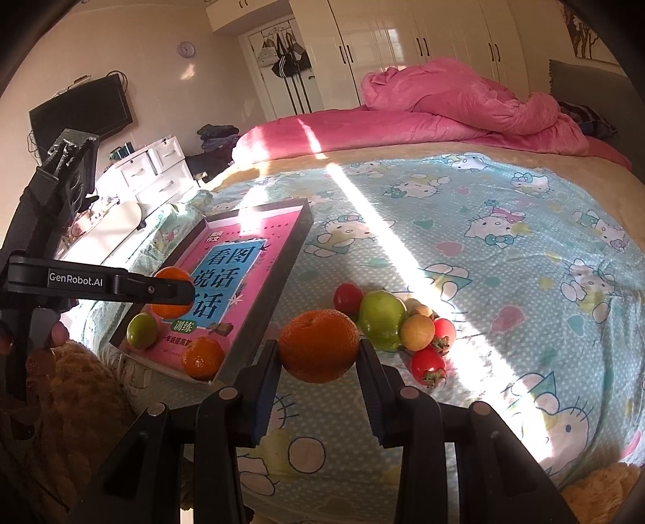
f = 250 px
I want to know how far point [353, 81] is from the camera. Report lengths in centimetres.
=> 189.6 cm.
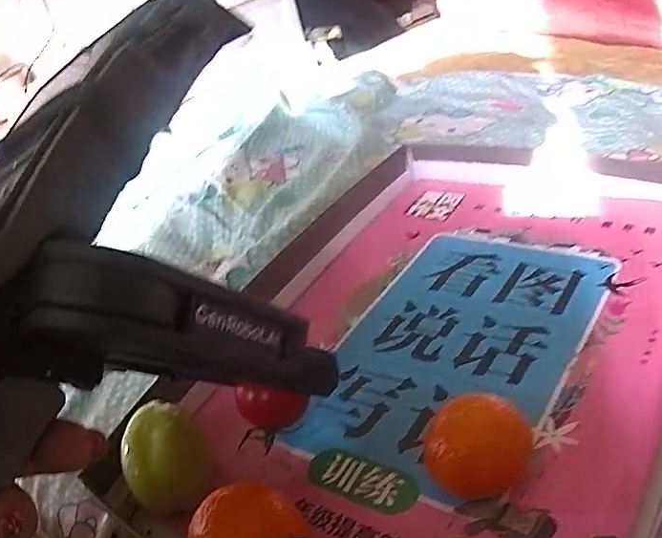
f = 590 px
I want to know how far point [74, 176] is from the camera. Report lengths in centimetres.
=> 12.4 cm.
